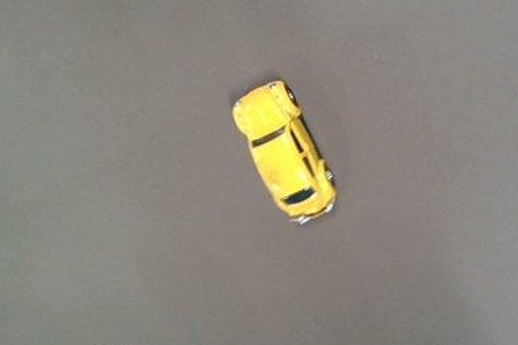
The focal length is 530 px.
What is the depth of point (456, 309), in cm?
42.1
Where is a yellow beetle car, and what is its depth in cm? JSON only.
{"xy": [296, 176], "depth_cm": 38.8}
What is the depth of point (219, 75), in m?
0.417
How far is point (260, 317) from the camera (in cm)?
45.8
